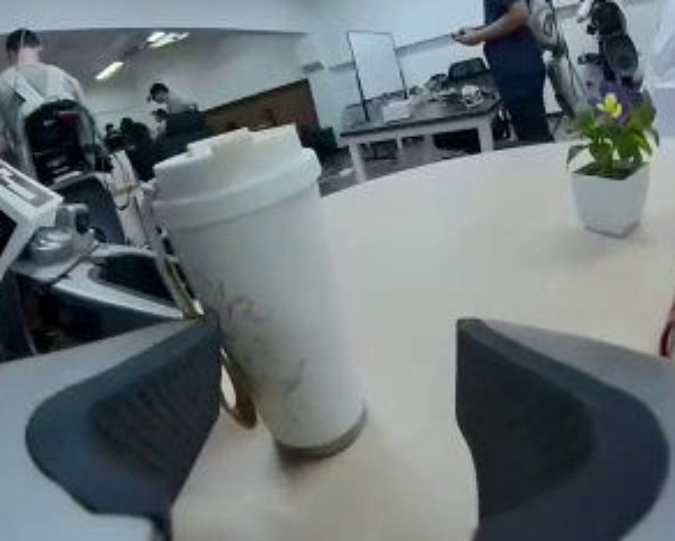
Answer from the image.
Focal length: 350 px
cup pixel: (269, 292)
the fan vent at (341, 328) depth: not in this picture
the spot at (583, 276) camera distance: 30.9 centimeters
